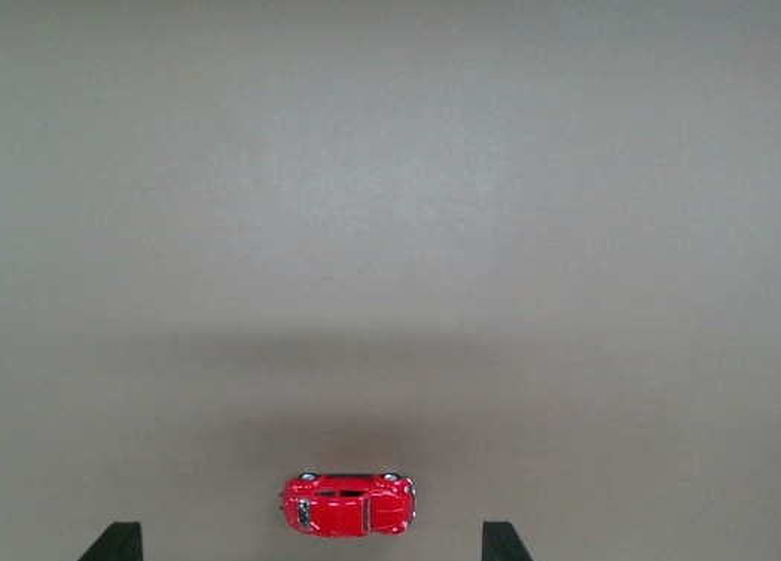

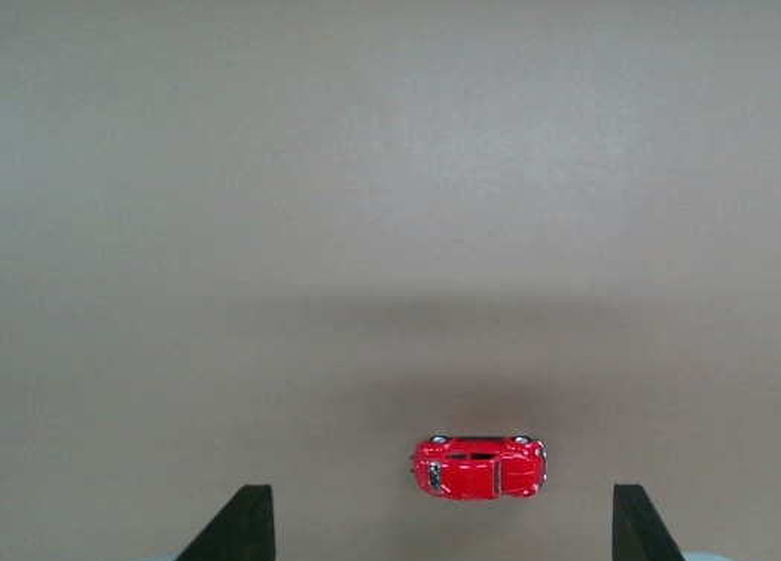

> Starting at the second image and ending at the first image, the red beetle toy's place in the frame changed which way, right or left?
Left
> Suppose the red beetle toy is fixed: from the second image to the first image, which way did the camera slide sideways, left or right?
Right
